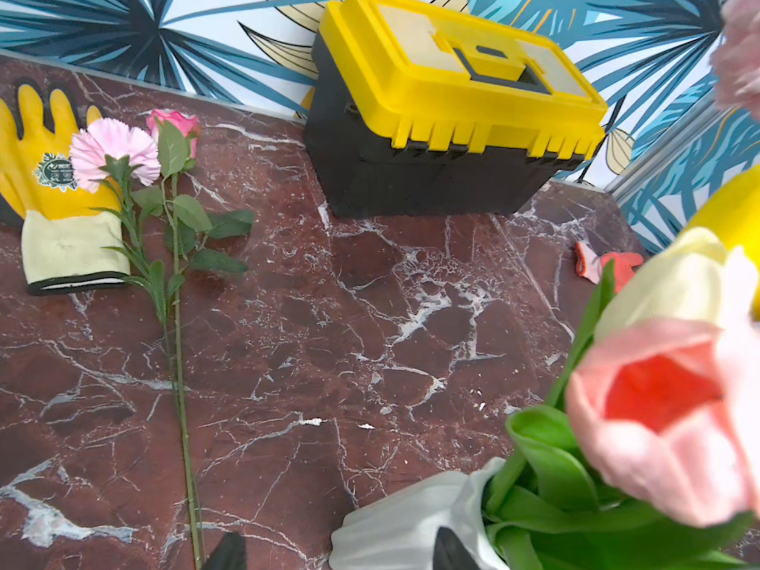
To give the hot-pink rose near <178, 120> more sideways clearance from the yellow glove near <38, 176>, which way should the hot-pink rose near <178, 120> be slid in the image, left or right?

Right.

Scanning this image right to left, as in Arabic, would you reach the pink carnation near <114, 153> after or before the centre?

After.

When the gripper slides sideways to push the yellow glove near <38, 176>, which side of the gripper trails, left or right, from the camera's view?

Right.

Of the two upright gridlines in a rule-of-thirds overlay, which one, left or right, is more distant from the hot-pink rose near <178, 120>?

Right.

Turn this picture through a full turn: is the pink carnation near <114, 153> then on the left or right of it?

Left.

